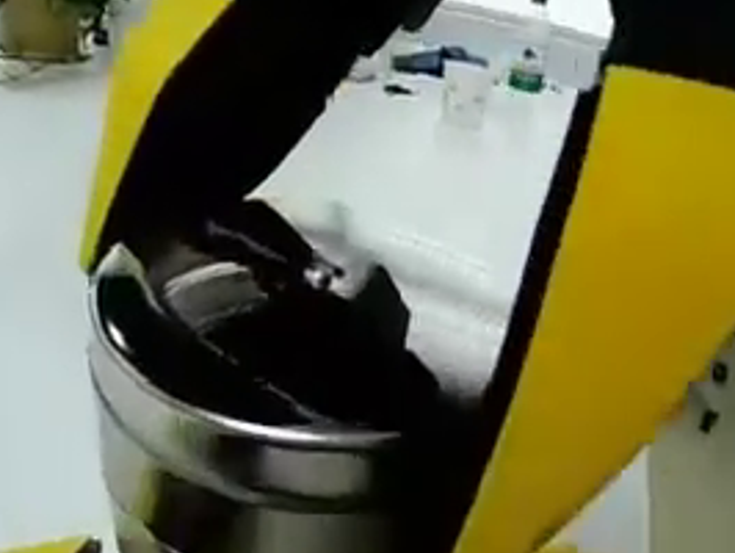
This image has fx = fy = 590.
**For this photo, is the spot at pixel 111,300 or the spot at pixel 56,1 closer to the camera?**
spot at pixel 111,300

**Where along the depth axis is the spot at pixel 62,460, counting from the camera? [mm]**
174

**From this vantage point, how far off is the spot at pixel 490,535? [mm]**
43

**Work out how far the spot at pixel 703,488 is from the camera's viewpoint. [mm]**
1311

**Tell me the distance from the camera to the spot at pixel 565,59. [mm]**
1888

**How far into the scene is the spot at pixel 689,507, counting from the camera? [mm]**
1242

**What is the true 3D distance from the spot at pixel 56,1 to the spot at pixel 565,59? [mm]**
1700

